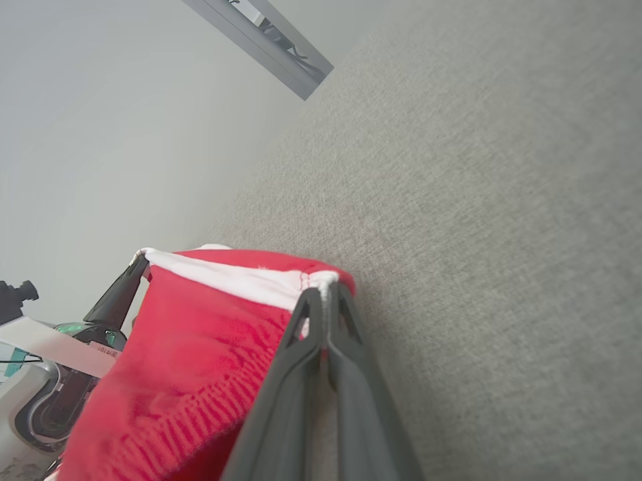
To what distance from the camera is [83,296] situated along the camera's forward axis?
826 millimetres

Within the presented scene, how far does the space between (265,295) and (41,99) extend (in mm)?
595

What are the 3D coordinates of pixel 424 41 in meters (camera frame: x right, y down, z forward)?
(0.051, -0.098, 0.168)

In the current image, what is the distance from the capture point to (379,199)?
0.440ft

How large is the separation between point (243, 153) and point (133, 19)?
23.4 centimetres

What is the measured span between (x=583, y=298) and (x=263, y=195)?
20.1cm

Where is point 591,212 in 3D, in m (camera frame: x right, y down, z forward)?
(0.063, -0.007, 0.076)

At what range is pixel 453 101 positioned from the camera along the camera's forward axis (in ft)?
0.43

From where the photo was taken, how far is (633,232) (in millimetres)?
68

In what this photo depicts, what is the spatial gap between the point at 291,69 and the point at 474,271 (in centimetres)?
51.8

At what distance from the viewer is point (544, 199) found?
0.09m

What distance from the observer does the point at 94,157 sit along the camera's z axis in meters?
0.58

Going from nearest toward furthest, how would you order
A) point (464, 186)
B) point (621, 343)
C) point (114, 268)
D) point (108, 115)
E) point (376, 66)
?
point (621, 343) → point (464, 186) → point (376, 66) → point (108, 115) → point (114, 268)

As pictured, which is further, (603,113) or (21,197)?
(21,197)

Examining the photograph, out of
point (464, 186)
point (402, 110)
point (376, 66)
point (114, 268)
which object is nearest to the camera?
point (464, 186)

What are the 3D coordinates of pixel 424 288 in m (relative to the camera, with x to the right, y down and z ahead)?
(0.031, 0.015, 0.099)

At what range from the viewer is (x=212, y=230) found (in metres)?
0.30

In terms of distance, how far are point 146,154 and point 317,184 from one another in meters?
0.52

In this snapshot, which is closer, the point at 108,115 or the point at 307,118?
the point at 307,118

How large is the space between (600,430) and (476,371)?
1.00 inches

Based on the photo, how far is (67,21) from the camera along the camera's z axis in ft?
1.45

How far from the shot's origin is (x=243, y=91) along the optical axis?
53.1cm
